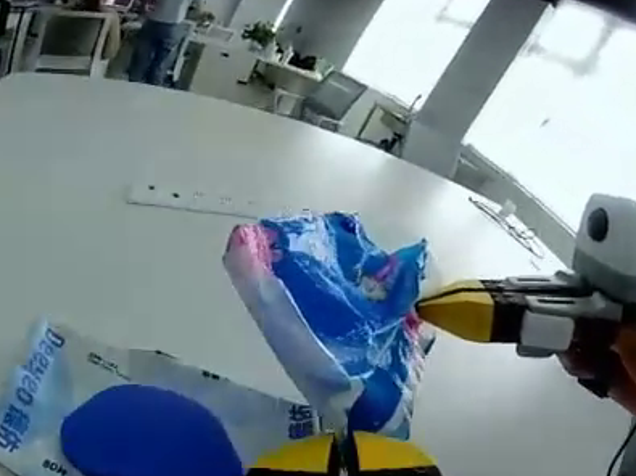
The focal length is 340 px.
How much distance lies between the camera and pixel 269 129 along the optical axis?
32.94 inches

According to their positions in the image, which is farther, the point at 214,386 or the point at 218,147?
the point at 218,147

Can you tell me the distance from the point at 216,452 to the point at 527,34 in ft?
11.078

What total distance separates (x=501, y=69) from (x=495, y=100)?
305mm

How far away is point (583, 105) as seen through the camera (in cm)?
184.6

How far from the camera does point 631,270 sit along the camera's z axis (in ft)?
0.451

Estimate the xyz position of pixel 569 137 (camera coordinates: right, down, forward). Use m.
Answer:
(1.839, -0.837, 1.961)

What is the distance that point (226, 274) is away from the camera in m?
0.335

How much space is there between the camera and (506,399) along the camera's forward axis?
35.2 cm

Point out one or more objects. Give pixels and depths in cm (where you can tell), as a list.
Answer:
- white table (31,176)
- white power strip (198,200): 42.6 cm
- blue plastic tissue pack (327,304): 12.8 cm
- flat blue-and-white packet (41,439)

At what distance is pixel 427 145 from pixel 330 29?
14.134 feet

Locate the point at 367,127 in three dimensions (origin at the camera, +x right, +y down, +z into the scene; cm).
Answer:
(47.3, -110.0, 321.9)

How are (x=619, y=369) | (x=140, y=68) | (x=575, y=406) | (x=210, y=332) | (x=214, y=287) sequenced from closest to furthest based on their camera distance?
1. (x=619, y=369)
2. (x=210, y=332)
3. (x=214, y=287)
4. (x=575, y=406)
5. (x=140, y=68)

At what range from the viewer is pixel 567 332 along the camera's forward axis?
0.525ft

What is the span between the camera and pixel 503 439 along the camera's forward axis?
11.40 inches

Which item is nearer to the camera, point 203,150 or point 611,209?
point 611,209

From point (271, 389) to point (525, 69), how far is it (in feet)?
10.305

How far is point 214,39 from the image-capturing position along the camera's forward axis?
2690 millimetres
